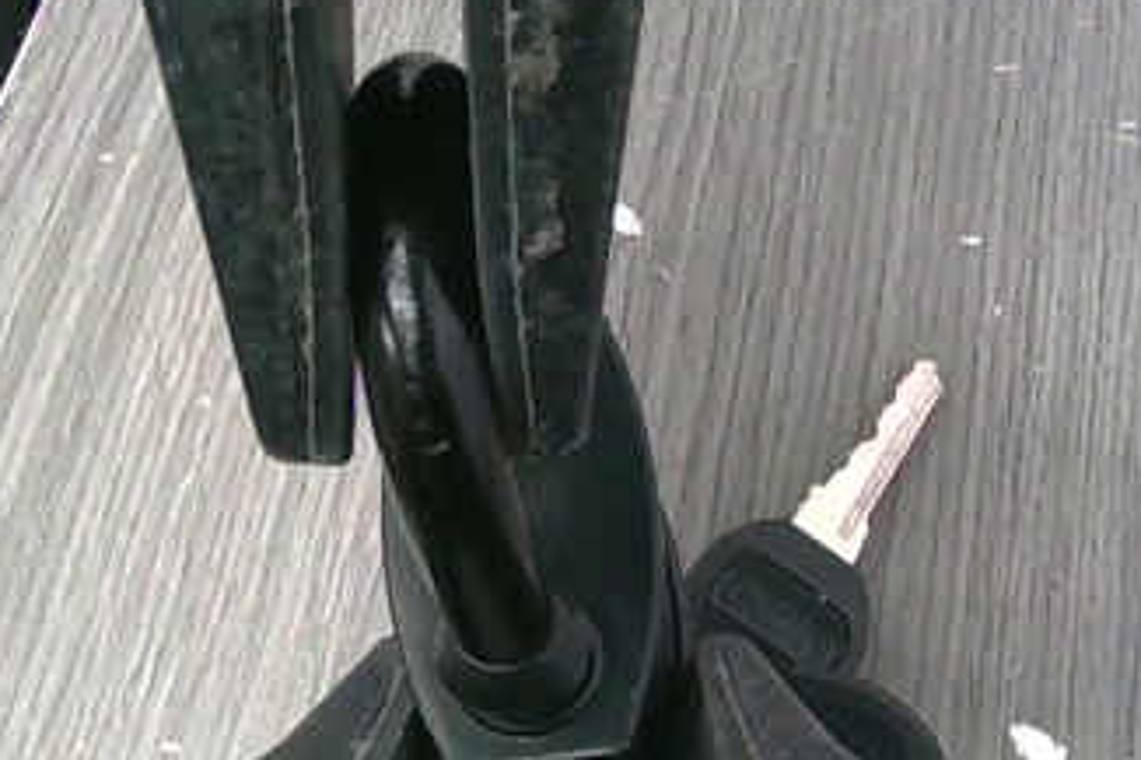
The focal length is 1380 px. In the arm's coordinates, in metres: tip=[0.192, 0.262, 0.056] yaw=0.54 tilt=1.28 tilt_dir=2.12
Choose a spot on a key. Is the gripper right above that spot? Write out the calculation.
Key: pixel (778, 586)
Where the gripper would land: (563, 663)
Offset right in the image ~ 0.029 m
Offset up in the image ~ 0.022 m
Image right, in the arm's axes = (cos(yaw), sin(yaw)) = (cos(0.54), sin(0.54)) = (0.858, 0.514)
Image up, in the arm's axes = (-sin(yaw), cos(yaw)) = (-0.514, 0.858)
Move = offset right * image right + offset up * image up = 0.029 * (0.858, 0.514) + 0.022 * (-0.514, 0.858) = (0.014, 0.034) m
Target = tip + move = (0.192, 0.262) + (0.014, 0.034) = (0.206, 0.296) m
Length of the move = sqrt(0.014**2 + 0.034**2) = 0.037 m
Lined up (within 0.02 m)? 0.037 >= 0.02, so no
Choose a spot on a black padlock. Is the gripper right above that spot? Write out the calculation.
Black padlock: pixel (526, 569)
Where the gripper would land: (563, 663)
Offset right in the image ~ 0.000 m
Offset up in the image ~ -0.008 m (measured in the arm's xy plane; from this camera angle, the point appears above the landing spot)
Image right, in the arm's axes = (cos(yaw), sin(yaw)) = (cos(0.54), sin(0.54)) = (0.858, 0.514)
Image up, in the arm's axes = (-sin(yaw), cos(yaw)) = (-0.514, 0.858)
Move = offset right * image right + offset up * image up = 0.000 * (0.858, 0.514) + (-0.008) * (-0.514, 0.858) = (0.004, -0.007) m
Target = tip + move = (0.192, 0.262) + (0.004, -0.007) = (0.196, 0.255) m
Length of the move = sqrt(0.004**2 + (-0.007)**2) = 0.008 m
Lined up (within 0.02 m)? 0.008 < 0.02, so yes
